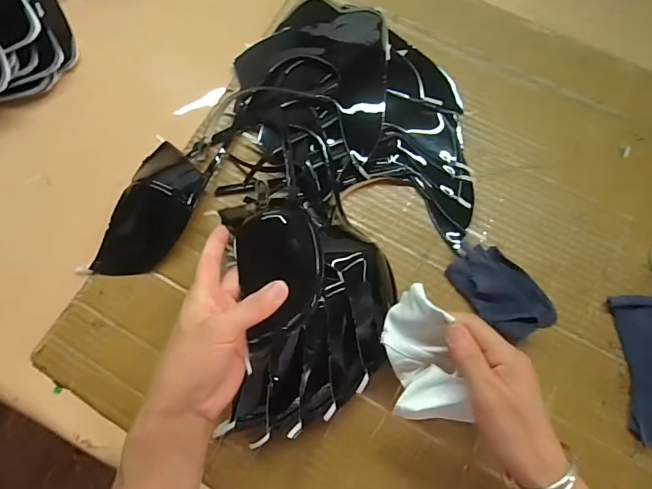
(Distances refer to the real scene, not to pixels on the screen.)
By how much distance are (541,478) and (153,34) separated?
60.9 centimetres

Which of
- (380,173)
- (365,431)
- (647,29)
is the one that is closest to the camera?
(365,431)

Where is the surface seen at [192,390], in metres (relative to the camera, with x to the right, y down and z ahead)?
(-0.087, 0.095, 0.290)

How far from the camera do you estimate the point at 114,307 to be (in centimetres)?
44.1

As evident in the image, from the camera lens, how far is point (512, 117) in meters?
0.482

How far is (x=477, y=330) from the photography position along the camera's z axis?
0.337 meters

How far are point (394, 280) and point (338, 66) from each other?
24.7cm

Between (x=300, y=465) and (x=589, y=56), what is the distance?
541 millimetres

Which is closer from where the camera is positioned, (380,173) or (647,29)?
(380,173)

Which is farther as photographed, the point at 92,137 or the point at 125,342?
the point at 92,137

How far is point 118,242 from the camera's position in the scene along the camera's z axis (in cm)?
45.6

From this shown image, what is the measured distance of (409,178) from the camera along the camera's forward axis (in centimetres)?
46.1

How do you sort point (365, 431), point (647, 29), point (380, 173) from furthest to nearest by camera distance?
point (647, 29)
point (380, 173)
point (365, 431)

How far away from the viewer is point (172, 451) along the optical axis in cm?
28.6

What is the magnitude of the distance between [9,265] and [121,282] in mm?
120

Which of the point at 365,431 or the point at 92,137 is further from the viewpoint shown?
the point at 92,137

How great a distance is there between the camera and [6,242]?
0.458 meters

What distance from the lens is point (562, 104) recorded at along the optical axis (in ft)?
1.572

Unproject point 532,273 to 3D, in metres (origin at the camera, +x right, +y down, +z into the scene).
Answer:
(0.209, 0.028, 0.438)

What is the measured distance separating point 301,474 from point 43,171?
0.412 metres

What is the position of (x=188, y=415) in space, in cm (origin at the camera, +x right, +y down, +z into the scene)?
(-9.0, 11.2, 29.1)

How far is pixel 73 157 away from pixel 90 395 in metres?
0.252

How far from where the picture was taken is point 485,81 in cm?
49.2
